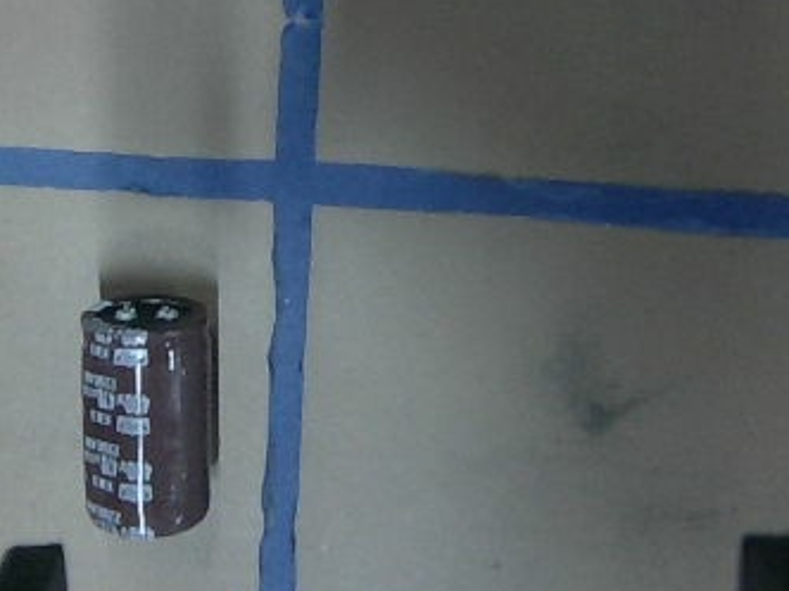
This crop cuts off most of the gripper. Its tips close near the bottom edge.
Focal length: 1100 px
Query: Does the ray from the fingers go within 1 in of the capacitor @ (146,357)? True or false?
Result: False.
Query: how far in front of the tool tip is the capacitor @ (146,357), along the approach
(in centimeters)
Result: About 9 cm, forward only.
